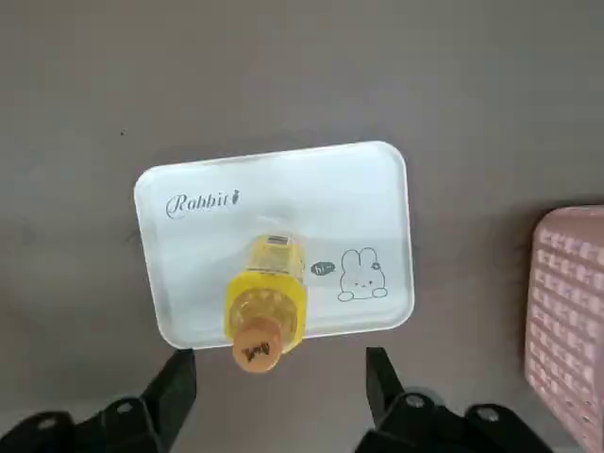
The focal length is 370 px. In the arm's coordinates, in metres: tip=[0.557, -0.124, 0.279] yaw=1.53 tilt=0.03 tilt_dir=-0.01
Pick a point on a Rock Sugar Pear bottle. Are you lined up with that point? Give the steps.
Rock Sugar Pear bottle: at (267, 304)
Going straight down, the gripper lands at: (292, 274)
Error right in the picture ~ -0.016 m
Error up in the picture ~ -0.010 m
Picture right, in the arm's axes = (cos(yaw), sin(yaw)) = (cos(1.53), sin(1.53)) = (0.041, 0.999)
Picture up, in the arm's axes = (-sin(yaw), cos(yaw)) = (-0.999, 0.041)
Move = error right * picture right + error up * picture up = -0.016 * (0.041, 0.999) + (-0.010) * (-0.999, 0.041) = (0.009, -0.016) m
Target = tip + move = (0.557, -0.124) + (0.009, -0.016) = (0.566, -0.140) m
Length of the move = sqrt(0.009**2 + (-0.016)**2) = 0.018 m
Lined up (within 0.02 m)? 0.018 < 0.02, so yes
